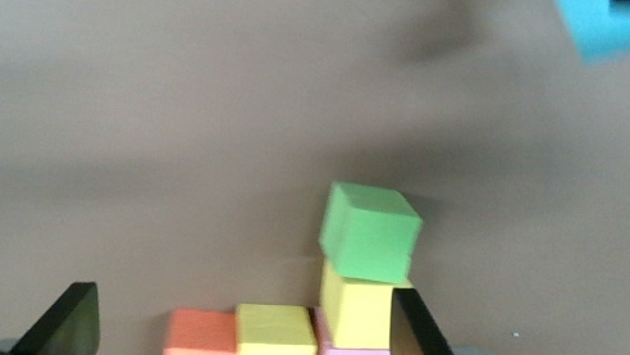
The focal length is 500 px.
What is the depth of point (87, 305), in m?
0.14
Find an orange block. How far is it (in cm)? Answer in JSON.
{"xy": [200, 344], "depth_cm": 41.8}
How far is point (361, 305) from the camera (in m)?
0.41
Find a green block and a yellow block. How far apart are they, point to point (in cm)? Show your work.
Green block: at (370, 228), depth ~ 40.1 cm
Yellow block: at (277, 340), depth ~ 42.3 cm
Offset in the image plane ~ 12.5 cm
Depth offset = 42.3 - 40.1 = 2.2 cm
Distance = sqrt(offset in the image plane**2 + depth offset**2) = sqrt(12.5**2 + 2.2**2) = 12.7 cm
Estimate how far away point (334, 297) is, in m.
0.43
